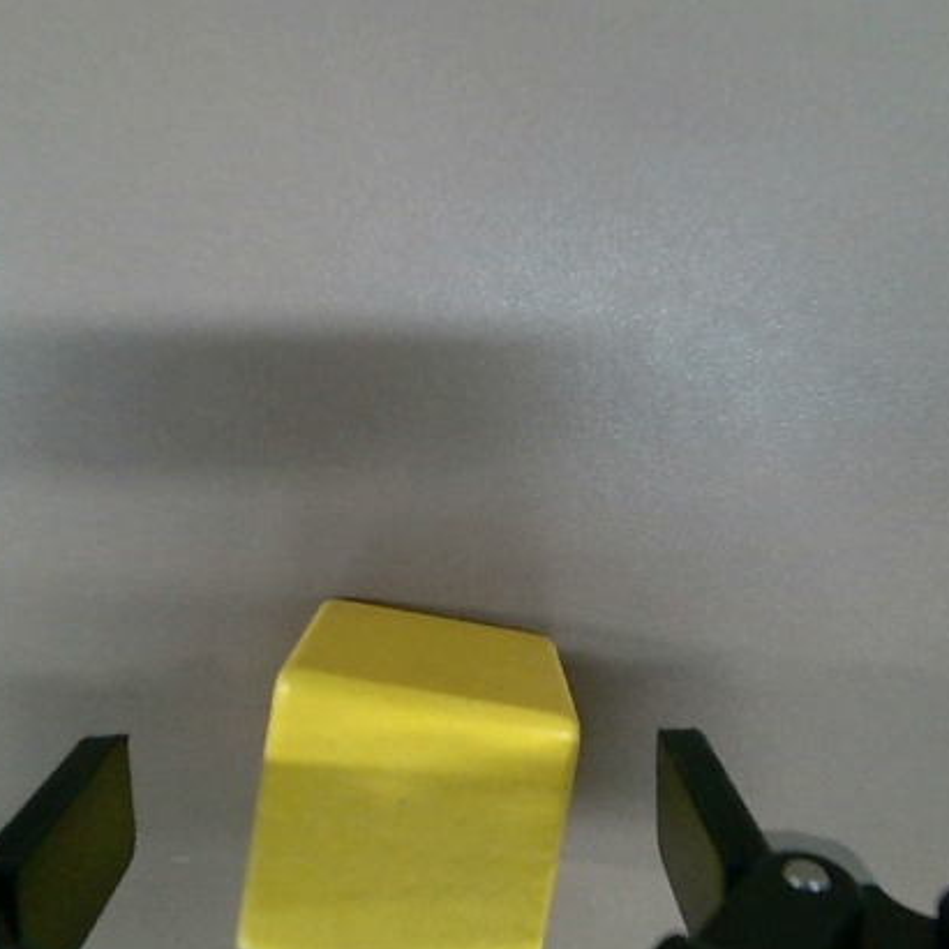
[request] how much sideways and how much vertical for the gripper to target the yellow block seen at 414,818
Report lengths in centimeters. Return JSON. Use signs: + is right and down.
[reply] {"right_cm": 0.4, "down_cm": 0.4}
